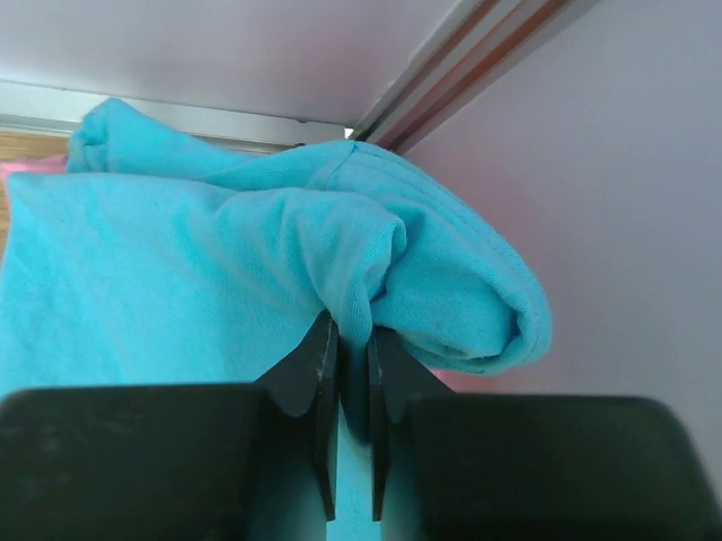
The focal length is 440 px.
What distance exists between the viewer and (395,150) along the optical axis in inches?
13.30

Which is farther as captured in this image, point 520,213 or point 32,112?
point 32,112

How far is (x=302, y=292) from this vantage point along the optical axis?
0.148 metres

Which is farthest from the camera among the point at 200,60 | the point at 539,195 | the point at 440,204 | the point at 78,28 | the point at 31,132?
the point at 31,132

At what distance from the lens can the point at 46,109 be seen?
278 millimetres

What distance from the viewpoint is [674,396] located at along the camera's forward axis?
136 millimetres

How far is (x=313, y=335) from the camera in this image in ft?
0.389

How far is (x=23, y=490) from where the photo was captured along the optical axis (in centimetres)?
3.0

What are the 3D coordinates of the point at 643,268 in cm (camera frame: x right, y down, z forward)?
(9.4, 0.0, 14.6)

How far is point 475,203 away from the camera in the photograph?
0.239m

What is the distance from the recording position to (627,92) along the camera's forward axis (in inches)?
6.02

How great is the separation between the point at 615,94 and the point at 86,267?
0.699 feet

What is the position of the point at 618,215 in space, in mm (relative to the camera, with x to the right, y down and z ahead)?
(91, -19, 155)

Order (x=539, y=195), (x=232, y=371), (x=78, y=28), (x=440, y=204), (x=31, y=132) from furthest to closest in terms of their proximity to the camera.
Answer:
(x=31, y=132), (x=78, y=28), (x=539, y=195), (x=232, y=371), (x=440, y=204)

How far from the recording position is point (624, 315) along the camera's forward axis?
0.153m

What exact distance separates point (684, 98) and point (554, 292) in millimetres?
81

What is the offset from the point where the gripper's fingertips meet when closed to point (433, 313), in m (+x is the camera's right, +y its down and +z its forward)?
(0.023, -0.006, -0.026)

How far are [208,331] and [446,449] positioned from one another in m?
0.145

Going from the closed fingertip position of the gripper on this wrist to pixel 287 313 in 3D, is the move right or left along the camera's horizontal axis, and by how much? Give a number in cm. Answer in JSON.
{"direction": "left", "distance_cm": 2.4}

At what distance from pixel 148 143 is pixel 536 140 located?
176mm

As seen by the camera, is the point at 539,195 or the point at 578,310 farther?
the point at 539,195

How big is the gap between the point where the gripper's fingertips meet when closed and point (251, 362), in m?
0.044

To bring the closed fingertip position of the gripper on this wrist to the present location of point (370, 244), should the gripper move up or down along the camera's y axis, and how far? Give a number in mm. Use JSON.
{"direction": "up", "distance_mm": 25}

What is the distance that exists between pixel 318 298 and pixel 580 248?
0.343 ft

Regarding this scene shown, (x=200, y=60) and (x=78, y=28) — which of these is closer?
(x=78, y=28)

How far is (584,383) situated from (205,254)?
0.499ft

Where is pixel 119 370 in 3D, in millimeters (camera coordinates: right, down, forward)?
(-97, 40, 175)
